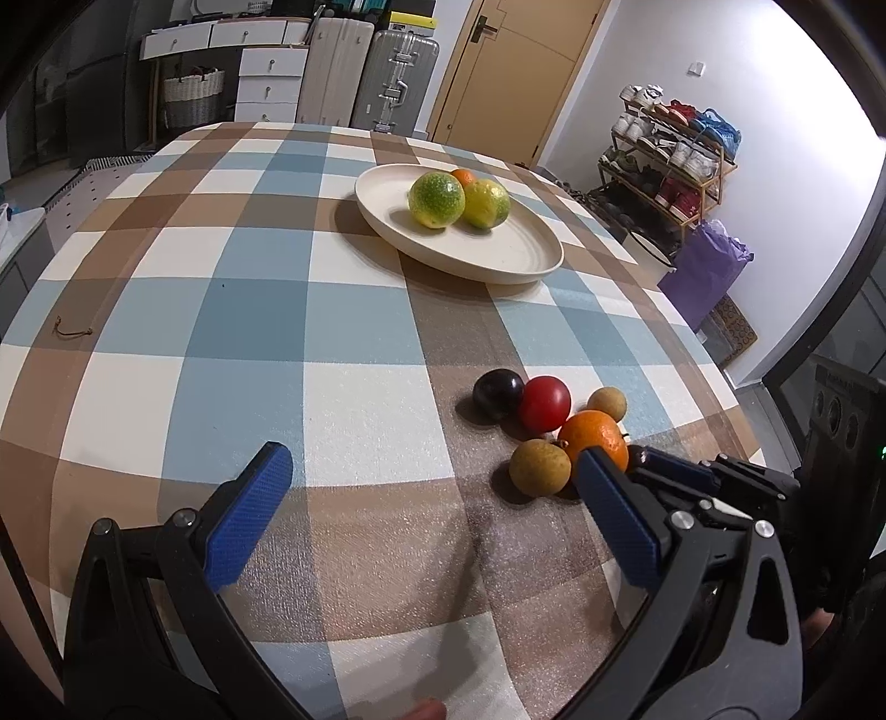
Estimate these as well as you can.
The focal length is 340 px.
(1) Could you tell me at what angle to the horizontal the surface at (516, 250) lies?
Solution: about 2°
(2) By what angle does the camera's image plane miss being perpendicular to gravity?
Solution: about 44°
